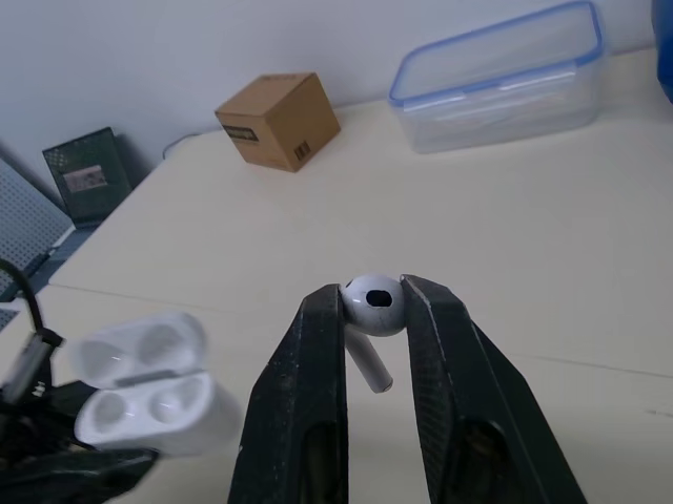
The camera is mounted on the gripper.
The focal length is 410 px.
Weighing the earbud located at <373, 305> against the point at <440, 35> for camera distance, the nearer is the earbud located at <373, 305>.
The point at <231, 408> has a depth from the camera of 13.4 cm.
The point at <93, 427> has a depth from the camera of 13.1 cm.
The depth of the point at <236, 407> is 13.6 cm.
